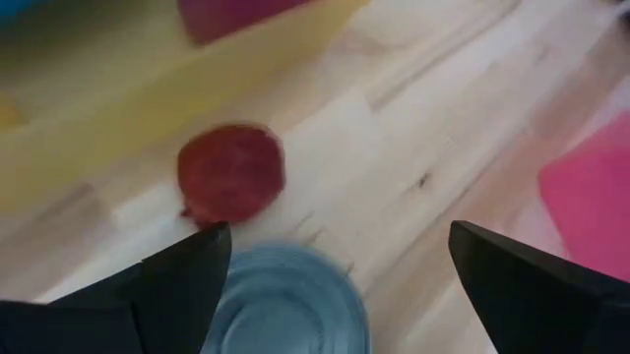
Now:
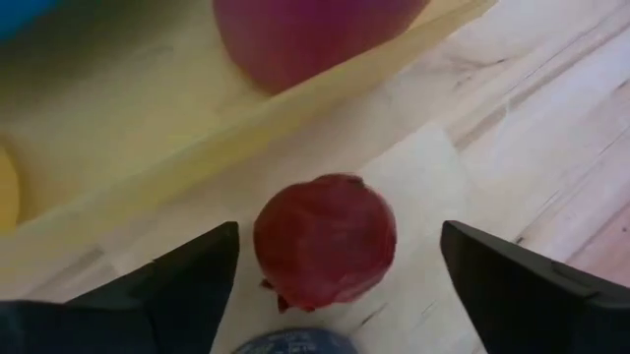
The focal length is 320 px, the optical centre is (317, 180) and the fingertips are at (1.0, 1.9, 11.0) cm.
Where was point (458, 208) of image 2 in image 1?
[372, 156]
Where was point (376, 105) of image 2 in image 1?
[315, 75]
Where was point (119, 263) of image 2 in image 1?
[107, 199]
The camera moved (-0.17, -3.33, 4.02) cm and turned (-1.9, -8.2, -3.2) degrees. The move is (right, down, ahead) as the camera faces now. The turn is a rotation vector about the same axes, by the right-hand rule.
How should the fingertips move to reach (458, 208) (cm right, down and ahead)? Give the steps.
Same point in image 1: (372, 156)
Lens distortion: small
Corrected for the turn = (372, 156) rotated by (1.9, 8.2, 3.2) degrees = (423, 149)
Shift in y = 149 − 208 = -59 px
Pixels from centre = 149 − 180 = -31 px
Depth = (focal length × move down − pixels from centre × move ahead) / shift = (320 × (-3.33) − (-31) × 4.02) / (-59) = (-1065.6 − (-124.62)) / (-59) = -940.98 / (-59) = 15.9 cm
Right of the camera = (x − centre x) × depth / focal length = (458 − 317) × 15.9 / 320 = 7.0 cm
Down from the camera = (y − centre y) × depth / focal length = (208 − 180) × 15.9 / 320 = 1.4 cm
From the fingertips = (right, down, depth) − fingertips = (7.0, 1.4, 15.9) − (1.0, 1.9, 11.0) = (6.0, -0.5, 4.9) cm
Between the fingers? no
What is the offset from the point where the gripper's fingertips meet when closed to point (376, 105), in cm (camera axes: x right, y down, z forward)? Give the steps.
Same point in image 1: (315, 75)
Lens distortion: small
Corrected for the turn = (315, 75) rotated by (1.9, 8.2, 3.2) degrees = (368, 63)
Shift in y = 63 − 105 = -42 px
Pixels from centre = 63 − 180 = -117 px
Depth = (focal length × move down − pixels from centre × move ahead) / shift = (320 × (-3.33) − (-117) × 4.02) / (-42) = (-1065.6 − (-470.34)) / (-42) = -595.26 / (-42) = 14.2 cm
Right of the camera = (x − centre x) × depth / focal length = (376 − 317) × 14.2 / 320 = 2.6 cm
Down from the camera = (y − centre y) × depth / focal length = (105 − 180) × 14.2 / 320 = -3.3 cm
From the fingertips = (right, down, depth) − fingertips = (2.6, -3.3, 14.2) − (1.0, 1.9, 11.0) = (1.6, -5.2, 3.2) cm
Between the fingers? no
